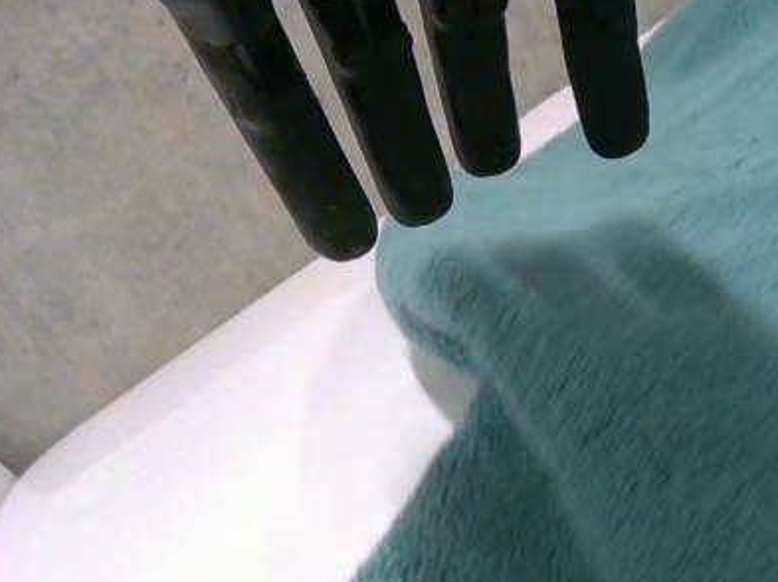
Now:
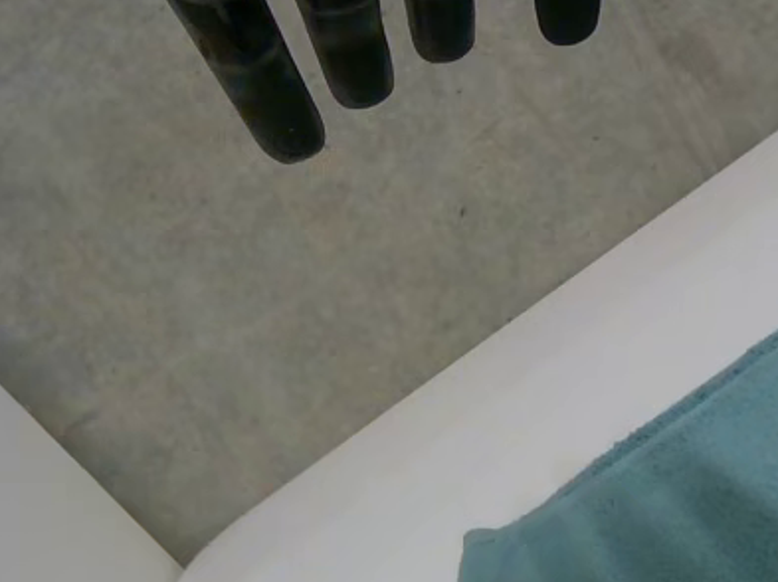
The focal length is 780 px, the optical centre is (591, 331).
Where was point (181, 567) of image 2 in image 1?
[14, 475]
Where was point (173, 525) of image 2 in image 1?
[4, 432]
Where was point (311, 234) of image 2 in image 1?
[148, 118]
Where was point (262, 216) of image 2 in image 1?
[88, 96]
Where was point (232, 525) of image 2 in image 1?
[73, 431]
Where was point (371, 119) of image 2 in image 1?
out of view
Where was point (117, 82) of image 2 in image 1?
out of view
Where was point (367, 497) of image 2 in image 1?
[209, 392]
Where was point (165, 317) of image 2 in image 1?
out of view
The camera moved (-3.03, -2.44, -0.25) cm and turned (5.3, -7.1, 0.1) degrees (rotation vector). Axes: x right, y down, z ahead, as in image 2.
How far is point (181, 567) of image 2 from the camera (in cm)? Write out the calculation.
Same point in image 1: (14, 475)
Lens distortion: too large to triangulate
Estimated depth ≈ 62.5 cm
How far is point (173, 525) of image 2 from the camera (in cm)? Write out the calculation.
Same point in image 1: (4, 432)
Lens distortion: too large to triangulate
Estimated depth ≈ 63.5 cm
